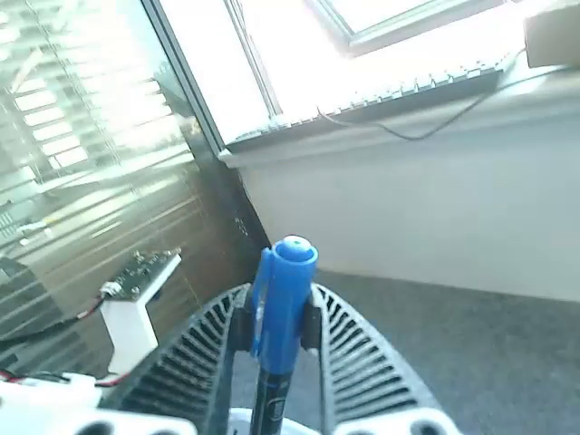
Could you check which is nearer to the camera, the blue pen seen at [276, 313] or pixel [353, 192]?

blue pen seen at [276, 313]

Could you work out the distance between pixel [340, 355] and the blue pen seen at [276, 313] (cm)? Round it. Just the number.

3

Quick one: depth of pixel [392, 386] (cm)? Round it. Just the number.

9

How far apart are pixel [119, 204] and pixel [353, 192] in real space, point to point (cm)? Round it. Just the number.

41

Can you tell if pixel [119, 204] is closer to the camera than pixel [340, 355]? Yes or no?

no

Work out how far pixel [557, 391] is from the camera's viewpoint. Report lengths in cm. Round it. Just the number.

41

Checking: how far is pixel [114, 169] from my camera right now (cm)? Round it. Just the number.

71

